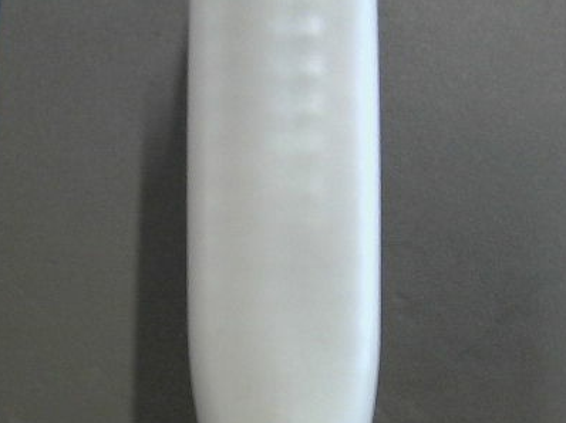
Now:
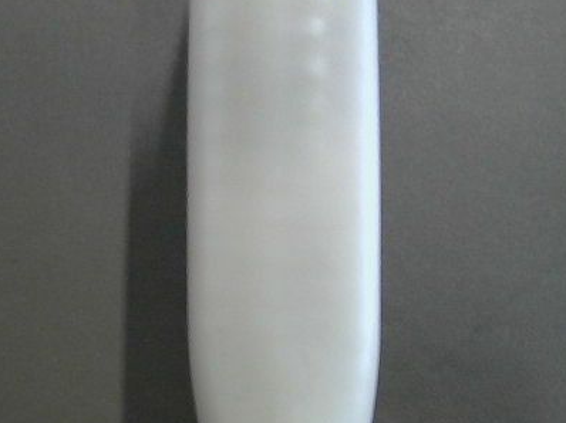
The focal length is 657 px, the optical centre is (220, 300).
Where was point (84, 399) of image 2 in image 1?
[124, 391]
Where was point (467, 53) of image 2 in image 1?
[494, 41]
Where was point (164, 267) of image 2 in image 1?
hidden
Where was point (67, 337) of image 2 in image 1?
[106, 333]
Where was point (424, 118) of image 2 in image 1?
[450, 110]
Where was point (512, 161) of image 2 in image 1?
[538, 152]
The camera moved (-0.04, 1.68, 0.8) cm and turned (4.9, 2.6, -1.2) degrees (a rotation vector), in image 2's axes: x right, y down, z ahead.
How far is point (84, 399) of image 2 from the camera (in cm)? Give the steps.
Match in image 1: (124, 391)
Lens distortion: small
With the camera's turn undone = (124, 391) rotated by (-4.9, -2.6, 1.2) degrees = (89, 448)
Disparity in y = 448 − 399 = 49 px
Pixels from centre = 448 − 300 = 148 px
Depth = (focal length × move down − pixels from centre × move ahead) / disparity = (657 × 1.68 − 148 × 0.8) / 49 = (1103.76 − 118.4) / 49 = 985.36 / 49 = 20.1 cm
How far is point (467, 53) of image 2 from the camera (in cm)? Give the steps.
Match in image 1: (494, 41)
Lens distortion: small
With the camera's turn undone = (494, 41) rotated by (-4.9, -2.6, 1.2) degrees = (457, 113)
Disparity in y = 113 − 53 = 60 px
Pixels from centre = 113 − 300 = -187 px
Depth = (focal length × move down − pixels from centre × move ahead) / disparity = (657 × 1.68 − (-187) × 0.8) / 60 = (1103.76 − (-149.6)) / 60 = 1253.36 / 60 = 20.9 cm
